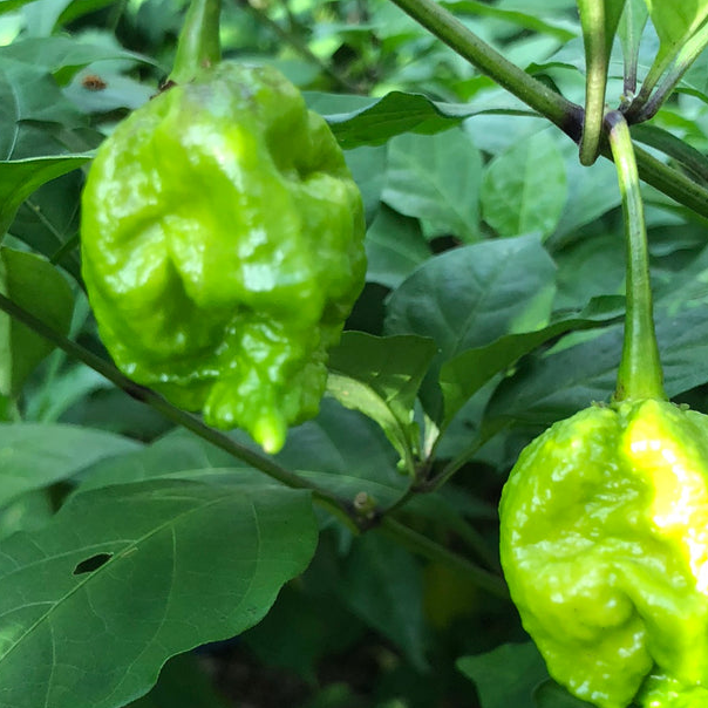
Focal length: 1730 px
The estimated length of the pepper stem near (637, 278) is 3.8 cm.
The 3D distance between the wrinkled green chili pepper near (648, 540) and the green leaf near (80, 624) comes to 8.8 cm.
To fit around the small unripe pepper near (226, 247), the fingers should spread 3.5 cm.
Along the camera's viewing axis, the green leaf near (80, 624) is 26.1 cm out.
